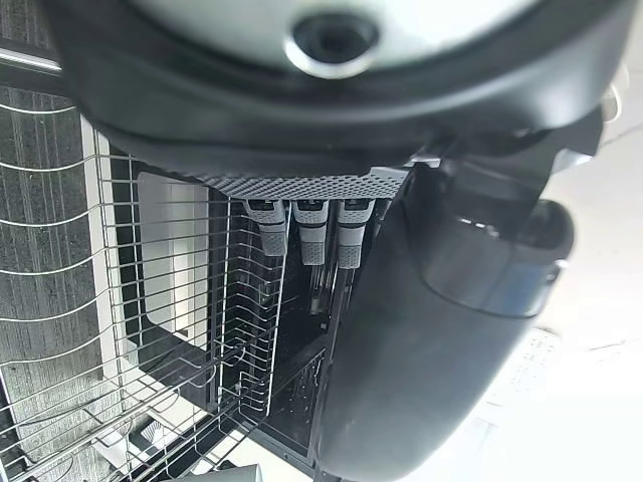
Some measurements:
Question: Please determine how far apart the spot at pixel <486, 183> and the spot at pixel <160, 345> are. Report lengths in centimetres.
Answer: Straight line: 66cm.

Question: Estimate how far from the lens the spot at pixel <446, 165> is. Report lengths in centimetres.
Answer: Depth: 6cm.

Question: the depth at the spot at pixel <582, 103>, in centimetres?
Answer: I'd estimate 5cm.

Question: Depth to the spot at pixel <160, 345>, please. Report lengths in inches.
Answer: Depth: 23in.

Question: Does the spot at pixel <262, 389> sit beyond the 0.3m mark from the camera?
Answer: Yep.

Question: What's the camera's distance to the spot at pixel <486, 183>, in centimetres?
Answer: 5cm from the camera.

